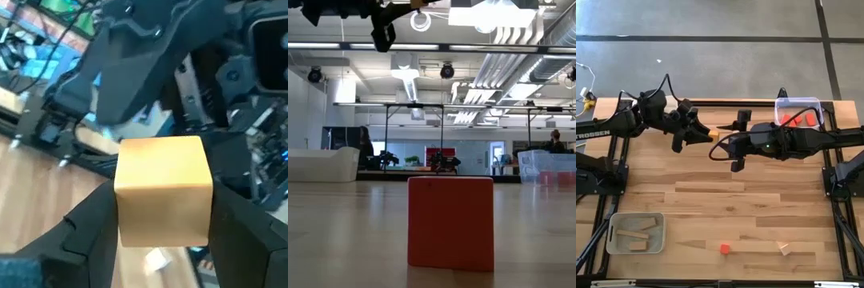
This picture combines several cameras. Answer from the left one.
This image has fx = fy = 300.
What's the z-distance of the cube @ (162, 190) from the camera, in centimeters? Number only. 9.7
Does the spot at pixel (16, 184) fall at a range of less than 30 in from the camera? yes
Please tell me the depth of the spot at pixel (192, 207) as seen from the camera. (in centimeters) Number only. 9.9
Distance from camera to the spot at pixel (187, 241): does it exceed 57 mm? yes
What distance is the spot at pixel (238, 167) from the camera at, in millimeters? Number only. 203
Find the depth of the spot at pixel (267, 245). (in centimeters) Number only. 6.4
